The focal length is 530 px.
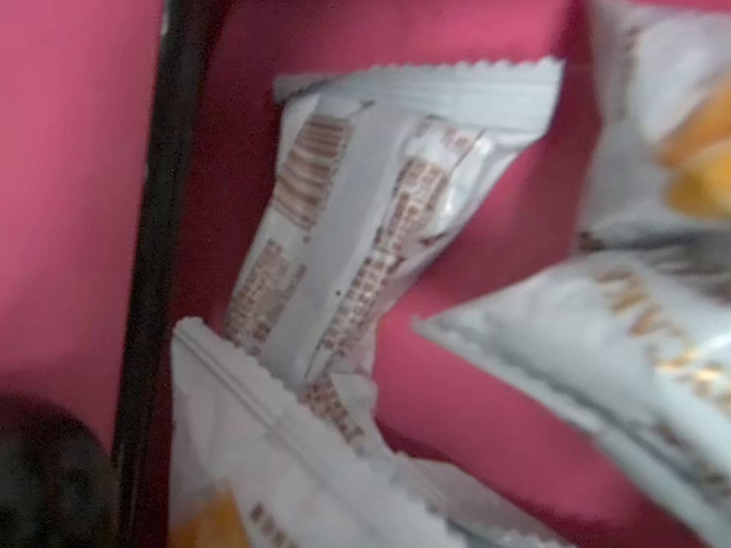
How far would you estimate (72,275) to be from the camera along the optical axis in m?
0.076

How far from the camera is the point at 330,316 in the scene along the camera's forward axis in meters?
0.109

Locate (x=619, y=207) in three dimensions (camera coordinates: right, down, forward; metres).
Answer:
(0.034, -0.008, 0.087)

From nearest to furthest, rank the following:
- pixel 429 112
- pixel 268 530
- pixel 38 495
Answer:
pixel 38 495, pixel 268 530, pixel 429 112

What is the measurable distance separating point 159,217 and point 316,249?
0.035 meters

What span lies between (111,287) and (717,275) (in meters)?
0.085

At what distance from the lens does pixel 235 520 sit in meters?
0.083

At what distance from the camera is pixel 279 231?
118mm

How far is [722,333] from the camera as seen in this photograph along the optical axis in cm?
7.1

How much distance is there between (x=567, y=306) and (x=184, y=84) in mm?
67

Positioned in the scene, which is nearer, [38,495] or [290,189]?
[38,495]

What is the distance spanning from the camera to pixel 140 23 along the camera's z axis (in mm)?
75

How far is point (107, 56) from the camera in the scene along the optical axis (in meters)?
0.072

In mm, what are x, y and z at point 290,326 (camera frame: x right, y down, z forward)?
(-17, 11, 112)

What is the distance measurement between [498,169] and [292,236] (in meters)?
0.042

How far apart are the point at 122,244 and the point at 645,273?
0.076m

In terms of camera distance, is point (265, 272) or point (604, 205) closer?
point (604, 205)

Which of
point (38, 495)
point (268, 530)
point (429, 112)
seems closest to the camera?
point (38, 495)

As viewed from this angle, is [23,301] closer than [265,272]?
Yes

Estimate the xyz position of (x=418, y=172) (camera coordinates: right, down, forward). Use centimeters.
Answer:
(0.9, -1.8, 10.5)

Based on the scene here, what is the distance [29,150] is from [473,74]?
77 mm

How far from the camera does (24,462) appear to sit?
0.060 meters

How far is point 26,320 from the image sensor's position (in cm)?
7.1
